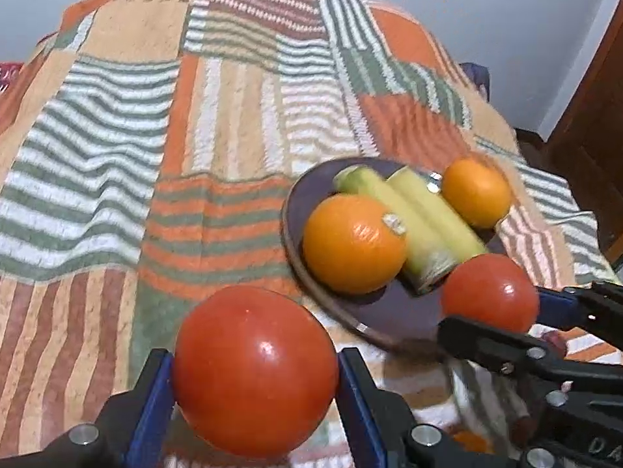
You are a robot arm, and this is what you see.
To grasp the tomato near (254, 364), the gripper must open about 4.4 centimeters.
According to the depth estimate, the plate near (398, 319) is 24.9 centimeters from the camera.
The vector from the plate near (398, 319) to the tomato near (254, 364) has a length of 18.1 centimeters.
